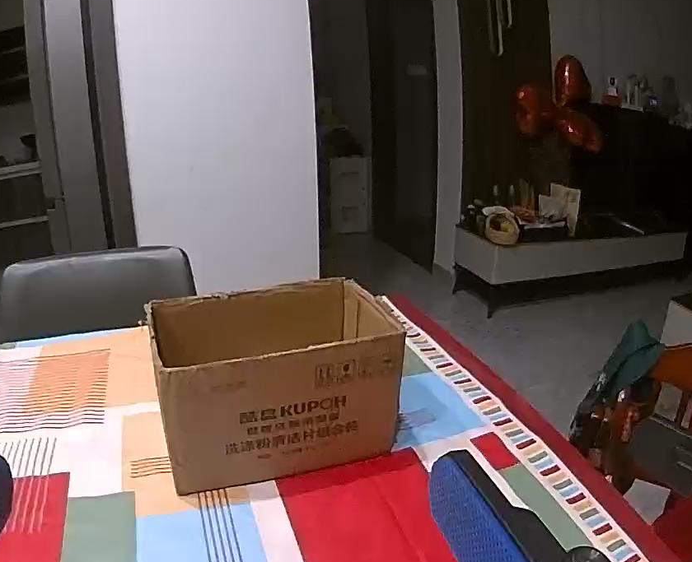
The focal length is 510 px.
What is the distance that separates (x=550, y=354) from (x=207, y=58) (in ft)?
6.304

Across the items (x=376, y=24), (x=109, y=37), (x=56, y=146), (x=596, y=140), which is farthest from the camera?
(x=376, y=24)

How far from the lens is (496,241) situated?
2474 millimetres

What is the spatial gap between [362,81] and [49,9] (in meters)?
2.690

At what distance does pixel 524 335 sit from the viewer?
2.429 metres

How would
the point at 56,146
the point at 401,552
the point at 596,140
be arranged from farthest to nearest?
the point at 596,140, the point at 56,146, the point at 401,552

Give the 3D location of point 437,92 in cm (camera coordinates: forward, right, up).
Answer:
(284.1, 58.6, 110.2)

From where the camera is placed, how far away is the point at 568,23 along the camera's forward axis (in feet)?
8.715

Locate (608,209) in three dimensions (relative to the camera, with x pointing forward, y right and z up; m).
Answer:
(3.049, 1.782, 0.483)

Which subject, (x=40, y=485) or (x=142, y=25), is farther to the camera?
(x=142, y=25)

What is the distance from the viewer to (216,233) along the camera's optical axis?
61.78 inches

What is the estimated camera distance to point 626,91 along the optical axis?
2.897m

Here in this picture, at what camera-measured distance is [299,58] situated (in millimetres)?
1482

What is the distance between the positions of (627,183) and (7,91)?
14.394 feet

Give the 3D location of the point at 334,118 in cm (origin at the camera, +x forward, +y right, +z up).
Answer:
(389.7, -5.4, 128.2)

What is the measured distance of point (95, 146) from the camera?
1403 mm

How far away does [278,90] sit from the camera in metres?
1.493

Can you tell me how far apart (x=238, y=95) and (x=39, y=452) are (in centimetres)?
124.2

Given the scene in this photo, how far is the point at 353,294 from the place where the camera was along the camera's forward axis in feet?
1.904

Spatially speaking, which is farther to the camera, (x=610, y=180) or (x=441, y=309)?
(x=610, y=180)

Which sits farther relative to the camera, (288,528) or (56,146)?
(56,146)

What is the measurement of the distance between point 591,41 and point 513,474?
320.4cm

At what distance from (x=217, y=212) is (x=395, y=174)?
2.215m
